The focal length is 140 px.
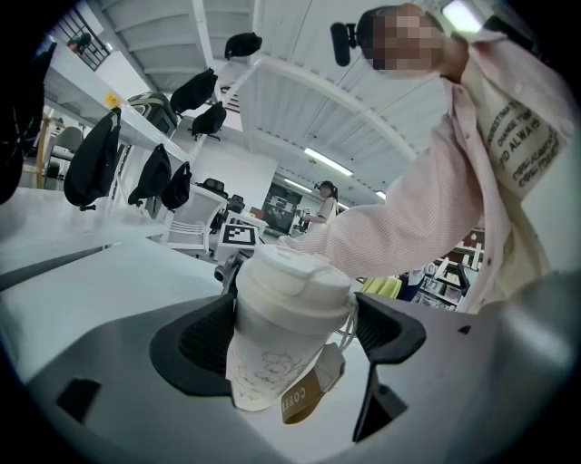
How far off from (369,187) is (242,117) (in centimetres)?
404.1

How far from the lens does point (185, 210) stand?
2.721 feet

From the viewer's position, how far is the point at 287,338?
0.077 metres

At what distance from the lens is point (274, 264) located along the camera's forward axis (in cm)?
8.1

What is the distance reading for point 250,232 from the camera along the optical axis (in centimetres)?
22.7

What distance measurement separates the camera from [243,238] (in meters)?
0.207

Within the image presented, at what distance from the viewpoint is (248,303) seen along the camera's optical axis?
0.270 ft

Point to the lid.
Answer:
[292, 284]

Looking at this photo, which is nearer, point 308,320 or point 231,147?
point 308,320

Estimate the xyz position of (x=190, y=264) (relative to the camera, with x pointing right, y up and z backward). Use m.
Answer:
(-0.314, -0.106, -0.353)

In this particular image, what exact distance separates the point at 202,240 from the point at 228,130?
3754 millimetres

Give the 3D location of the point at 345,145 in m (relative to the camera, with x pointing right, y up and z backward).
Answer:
(1.125, 1.840, -2.625)

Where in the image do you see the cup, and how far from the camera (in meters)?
[271,352], 0.082 meters

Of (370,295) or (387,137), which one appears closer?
(370,295)

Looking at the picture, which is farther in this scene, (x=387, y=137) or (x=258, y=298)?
(x=387, y=137)

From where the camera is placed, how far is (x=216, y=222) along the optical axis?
73.81 inches

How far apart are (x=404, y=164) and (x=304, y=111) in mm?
2283

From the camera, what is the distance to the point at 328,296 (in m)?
0.077

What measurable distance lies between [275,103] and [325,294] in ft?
10.404
